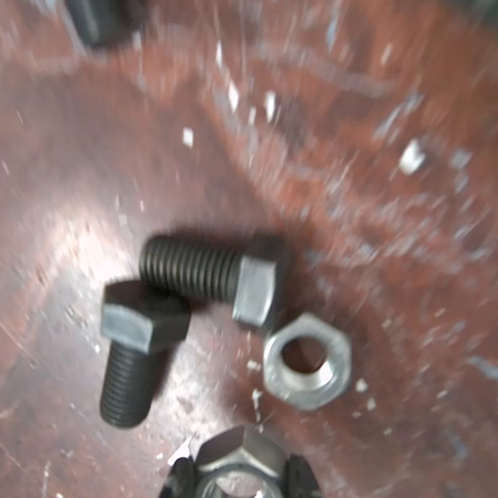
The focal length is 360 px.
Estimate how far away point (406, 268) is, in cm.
10.6
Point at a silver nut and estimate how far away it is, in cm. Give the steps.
Pixel: (307, 391)
Endpoints: (266, 338), (347, 387)
Size in the image = √((347 - 266)² + (387 - 338)²) = 95 px
Physical size ≈ 2.5 cm
Depth = focal length × physical size / size in the image = 360 × 2.5 / 95 = 9.5 cm
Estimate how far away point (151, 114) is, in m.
0.110
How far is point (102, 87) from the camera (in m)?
0.111
